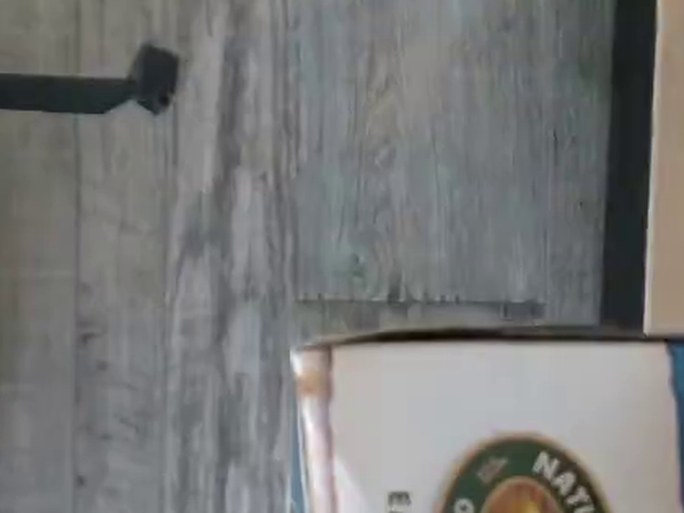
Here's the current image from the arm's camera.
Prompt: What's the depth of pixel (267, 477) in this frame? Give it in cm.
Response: About 51.7 cm

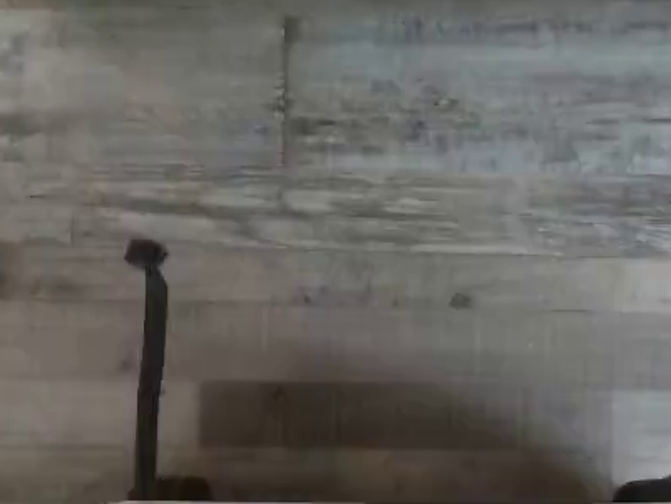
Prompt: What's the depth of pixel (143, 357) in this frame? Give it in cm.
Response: About 86.7 cm

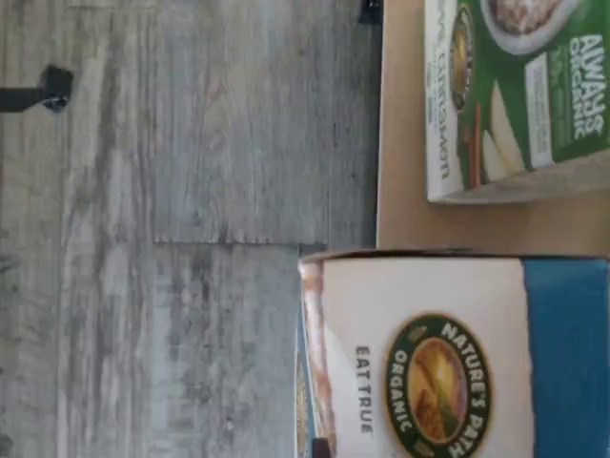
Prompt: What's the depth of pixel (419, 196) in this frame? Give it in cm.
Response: About 36.1 cm

